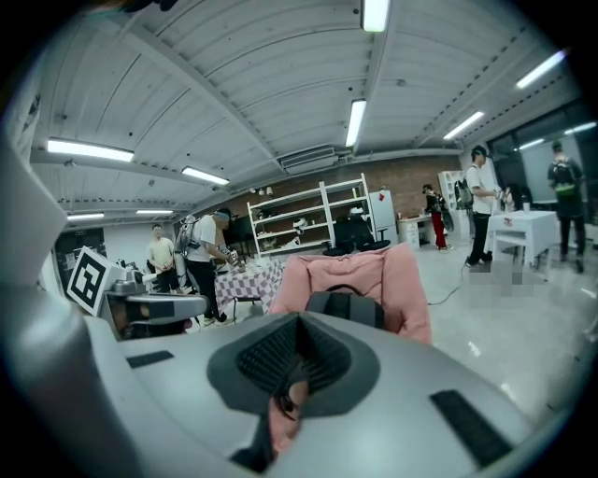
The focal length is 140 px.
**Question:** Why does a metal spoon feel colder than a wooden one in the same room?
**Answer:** Metal conducts heat away from your hand faster than wood does.

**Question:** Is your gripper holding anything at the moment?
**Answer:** No, nothing that I can see

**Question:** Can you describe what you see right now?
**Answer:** I see a large bright room with several people standing around tables, a pink padded seat in front of me, white shelves at the back and long lights on the ceiling.

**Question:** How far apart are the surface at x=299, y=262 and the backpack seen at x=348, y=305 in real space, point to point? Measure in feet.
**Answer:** approximately 1.3 feet

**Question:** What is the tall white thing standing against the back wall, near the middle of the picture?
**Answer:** A shelving unit

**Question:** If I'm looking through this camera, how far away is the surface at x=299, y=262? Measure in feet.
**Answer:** approximately 2.5 feet

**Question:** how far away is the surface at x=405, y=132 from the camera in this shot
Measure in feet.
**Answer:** approximately 8.1 feet

